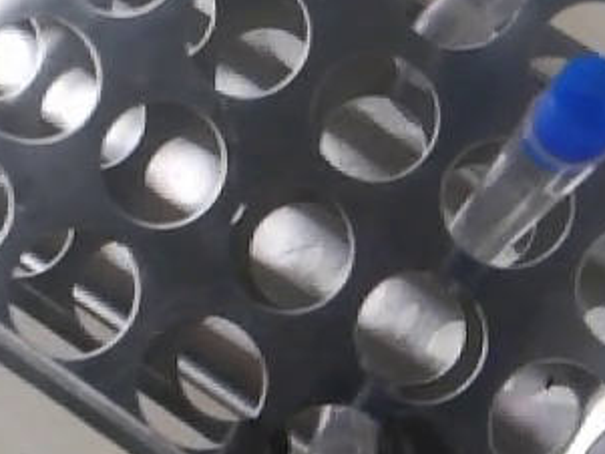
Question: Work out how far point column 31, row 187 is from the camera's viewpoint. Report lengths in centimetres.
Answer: 16.9

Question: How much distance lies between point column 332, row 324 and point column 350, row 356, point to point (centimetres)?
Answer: 0.6

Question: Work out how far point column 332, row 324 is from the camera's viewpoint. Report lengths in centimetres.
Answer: 16.2

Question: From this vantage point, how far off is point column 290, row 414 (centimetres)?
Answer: 16.2

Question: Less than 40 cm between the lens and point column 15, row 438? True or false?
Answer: true

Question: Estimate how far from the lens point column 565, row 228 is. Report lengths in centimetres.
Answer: 15.9

